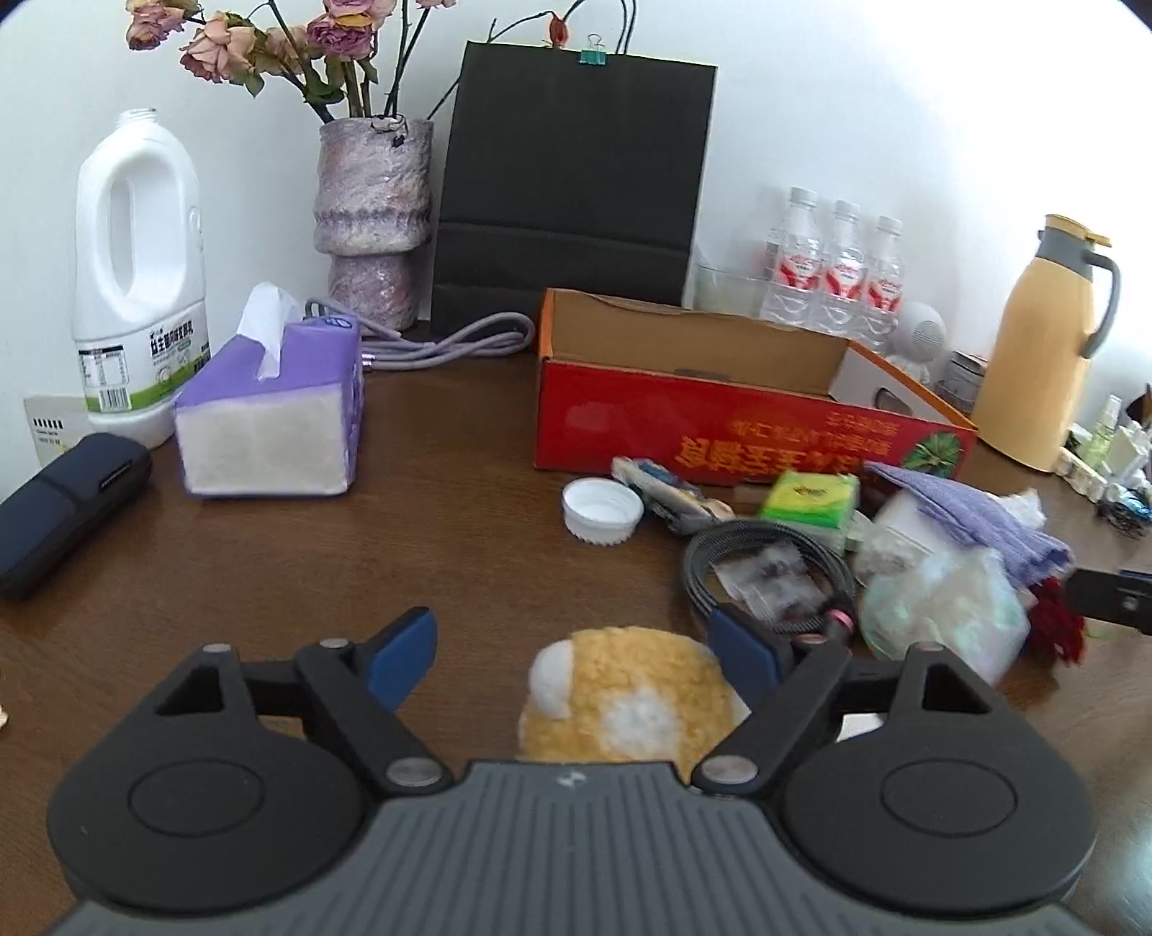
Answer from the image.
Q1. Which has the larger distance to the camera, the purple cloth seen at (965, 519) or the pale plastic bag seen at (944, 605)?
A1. purple cloth

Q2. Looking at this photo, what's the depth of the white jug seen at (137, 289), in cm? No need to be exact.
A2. 26

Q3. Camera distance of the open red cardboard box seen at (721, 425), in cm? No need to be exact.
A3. 31

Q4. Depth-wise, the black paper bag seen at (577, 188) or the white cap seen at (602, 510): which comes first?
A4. white cap

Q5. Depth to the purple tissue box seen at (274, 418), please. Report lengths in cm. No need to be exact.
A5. 25

